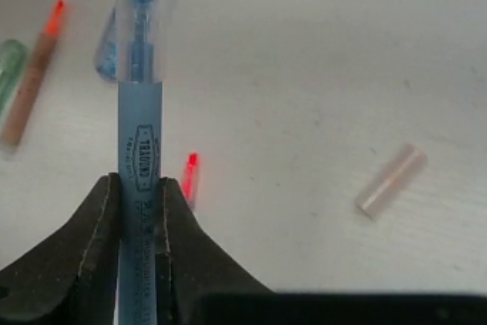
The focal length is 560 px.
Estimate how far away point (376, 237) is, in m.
0.265
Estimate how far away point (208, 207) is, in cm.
30.1
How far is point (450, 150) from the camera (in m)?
0.262
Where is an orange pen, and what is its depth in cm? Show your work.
Location: (10, 138)
Endpoints: (6, 148), (63, 1)
Apparent size = √((63 − 6)² + (148 − 1)²) = 158 px
Real size ≈ 10.4 cm
Distance from the camera = focal length × real size / apparent size = 560 × 10.4 / 158 = 36.9 cm
